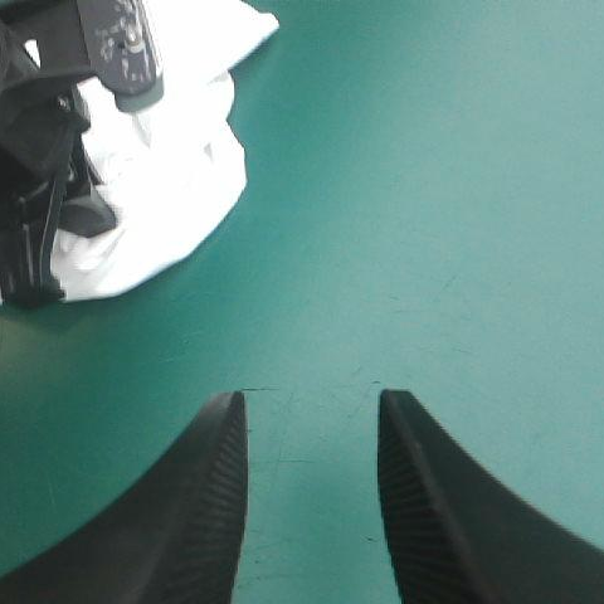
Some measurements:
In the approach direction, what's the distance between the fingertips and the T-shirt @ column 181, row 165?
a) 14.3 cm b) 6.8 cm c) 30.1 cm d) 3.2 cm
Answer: c
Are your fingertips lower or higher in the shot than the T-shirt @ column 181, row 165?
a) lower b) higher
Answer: a
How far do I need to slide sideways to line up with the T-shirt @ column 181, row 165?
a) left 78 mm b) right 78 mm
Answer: a
